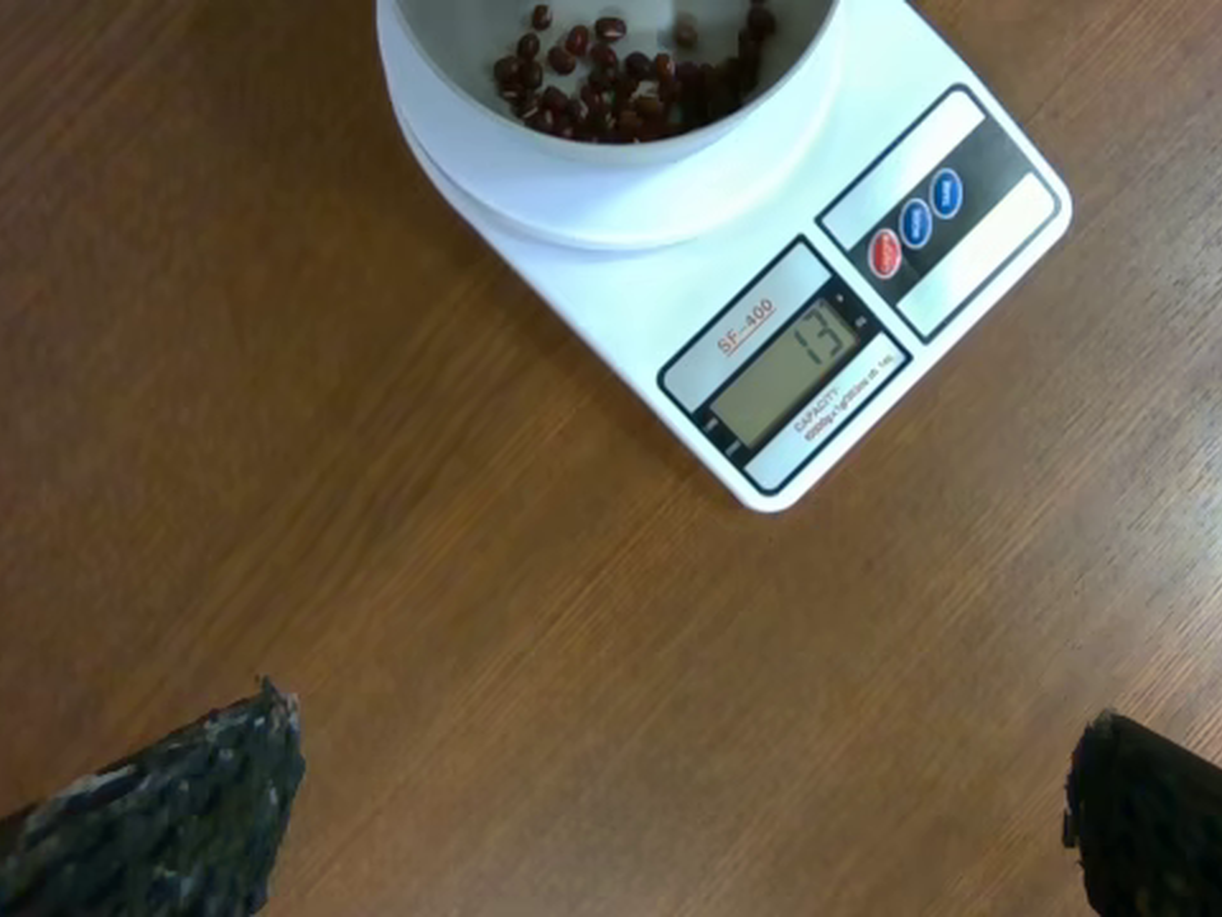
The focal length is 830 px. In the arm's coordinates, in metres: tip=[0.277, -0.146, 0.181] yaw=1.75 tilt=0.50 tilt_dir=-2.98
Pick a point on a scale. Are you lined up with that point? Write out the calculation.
Scale: pixel (775, 268)
Spot straight below the gripper: (689, 579)
Offset right in the image: about 0.027 m
Offset up in the image: about 0.104 m
Image right, in the arm's axes = (cos(yaw), sin(yaw)) = (cos(1.75), sin(1.75)) = (-0.178, 0.984)
Image up, in the arm's axes = (-sin(yaw), cos(yaw)) = (-0.984, -0.178)
Move = offset right * image right + offset up * image up = 0.027 * (-0.178, 0.984) + 0.104 * (-0.984, -0.178) = (-0.107, 0.008) m
Goal = tip + move = (0.277, -0.146) + (-0.107, 0.008) = (0.170, -0.138) m
Length of the move = sqrt((-0.107)^2 + 0.008^2) = 0.107 m
Lined up (within 0.02 m)? 0.107 >= 0.02, so no
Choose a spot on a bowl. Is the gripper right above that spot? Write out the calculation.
Bowl: pixel (469, 47)
Spot straight below the gripper: (689, 579)
Offset right in the image: about -0.066 m
Offset up in the image: about 0.159 m
Image right, in the arm's axes = (cos(yaw), sin(yaw)) = (cos(1.75), sin(1.75)) = (-0.178, 0.984)
Image up, in the arm's axes = (-sin(yaw), cos(yaw)) = (-0.984, -0.178)
Move = offset right * image right + offset up * image up = -0.066 * (-0.178, 0.984) + 0.159 * (-0.984, -0.178) = (-0.145, -0.093) m
Goal = tip + move = (0.277, -0.146) + (-0.145, -0.093) = (0.132, -0.239) m
Length of the move = sqrt((-0.145)^2 + (-0.093)^2) = 0.172 m
Lined up (within 0.02 m)? 0.172 >= 0.02, so no
